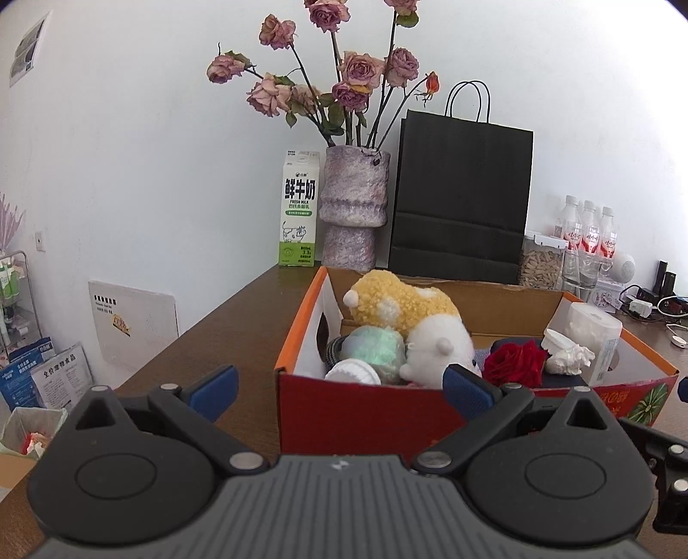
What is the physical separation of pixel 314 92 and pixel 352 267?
346 mm

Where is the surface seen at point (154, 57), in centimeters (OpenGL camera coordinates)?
(-53.5, 65.9, -62.4)

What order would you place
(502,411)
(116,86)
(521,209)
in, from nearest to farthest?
1. (502,411)
2. (521,209)
3. (116,86)

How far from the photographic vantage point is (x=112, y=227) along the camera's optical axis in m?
0.795

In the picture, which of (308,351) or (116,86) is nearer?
(308,351)

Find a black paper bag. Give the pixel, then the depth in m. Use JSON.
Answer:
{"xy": [459, 202], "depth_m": 0.542}

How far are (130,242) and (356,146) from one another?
0.715m

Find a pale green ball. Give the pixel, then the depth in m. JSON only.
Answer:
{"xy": [376, 348], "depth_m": 0.237}

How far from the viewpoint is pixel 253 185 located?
698mm

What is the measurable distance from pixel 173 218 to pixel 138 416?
2.642ft

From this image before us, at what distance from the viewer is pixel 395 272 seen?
589 mm

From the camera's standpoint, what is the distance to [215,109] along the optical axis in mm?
656

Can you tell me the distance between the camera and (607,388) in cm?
14.5

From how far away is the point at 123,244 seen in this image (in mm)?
804

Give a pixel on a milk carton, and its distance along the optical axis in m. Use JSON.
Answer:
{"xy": [299, 215], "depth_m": 0.607}

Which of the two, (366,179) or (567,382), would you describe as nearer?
(567,382)

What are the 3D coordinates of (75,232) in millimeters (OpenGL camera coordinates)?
(-936, 195, -828)

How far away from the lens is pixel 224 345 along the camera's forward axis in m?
0.317

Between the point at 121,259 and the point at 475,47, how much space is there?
111.5 centimetres

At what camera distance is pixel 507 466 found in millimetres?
52
